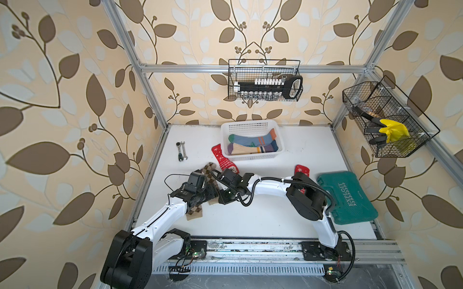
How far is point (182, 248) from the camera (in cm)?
65.0
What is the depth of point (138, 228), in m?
0.457
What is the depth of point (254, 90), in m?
0.870
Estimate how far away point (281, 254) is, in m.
0.743
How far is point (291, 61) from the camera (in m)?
0.920
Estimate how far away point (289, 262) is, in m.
0.725
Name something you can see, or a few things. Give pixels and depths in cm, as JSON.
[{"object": "blue striped sock", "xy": [271, 135], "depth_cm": 109.5}, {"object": "yellow rubber glove", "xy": [396, 131], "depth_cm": 69.8}, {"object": "silver wrench", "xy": [182, 143], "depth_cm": 113.3}, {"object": "black tool in basket", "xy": [381, 139], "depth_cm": 64.6}, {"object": "green handled ratchet wrench", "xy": [181, 158], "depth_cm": 104.3}, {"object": "black socket set holder", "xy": [291, 86], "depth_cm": 85.1}]
